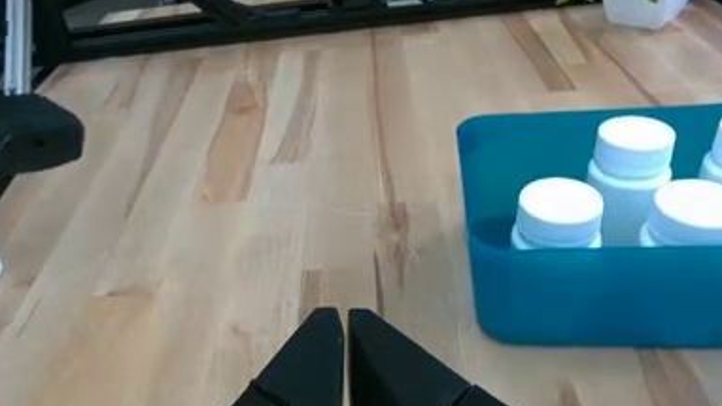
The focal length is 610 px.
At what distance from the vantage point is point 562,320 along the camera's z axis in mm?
298

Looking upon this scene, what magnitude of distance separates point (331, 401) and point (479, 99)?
1.634ft

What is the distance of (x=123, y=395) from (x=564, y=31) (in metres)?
0.55

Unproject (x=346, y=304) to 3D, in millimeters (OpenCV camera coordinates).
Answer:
(-9, 58, 348)

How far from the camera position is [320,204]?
43.3 centimetres

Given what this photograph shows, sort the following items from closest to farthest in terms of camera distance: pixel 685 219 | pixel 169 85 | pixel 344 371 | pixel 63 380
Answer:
1. pixel 344 371
2. pixel 685 219
3. pixel 63 380
4. pixel 169 85

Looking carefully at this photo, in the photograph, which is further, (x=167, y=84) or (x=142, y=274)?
(x=167, y=84)

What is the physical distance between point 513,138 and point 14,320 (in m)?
0.32

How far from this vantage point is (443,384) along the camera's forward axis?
75 millimetres

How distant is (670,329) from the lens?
29.7cm

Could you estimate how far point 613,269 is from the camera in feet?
0.90

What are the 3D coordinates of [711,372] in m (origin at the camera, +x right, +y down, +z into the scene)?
(0.161, 0.079, 0.296)

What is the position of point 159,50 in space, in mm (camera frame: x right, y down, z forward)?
(-241, -182, 721)

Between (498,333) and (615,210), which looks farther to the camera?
(615,210)

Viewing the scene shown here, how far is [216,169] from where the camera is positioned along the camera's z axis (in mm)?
484

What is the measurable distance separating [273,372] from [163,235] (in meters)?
0.36

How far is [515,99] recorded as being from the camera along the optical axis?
54.2 centimetres

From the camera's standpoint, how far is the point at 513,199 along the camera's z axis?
0.39m

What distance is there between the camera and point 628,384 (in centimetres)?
29.3

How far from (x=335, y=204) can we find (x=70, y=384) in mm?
206

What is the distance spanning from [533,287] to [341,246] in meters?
0.14

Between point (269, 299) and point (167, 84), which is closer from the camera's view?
point (269, 299)

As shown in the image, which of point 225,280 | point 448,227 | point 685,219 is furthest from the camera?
point 448,227
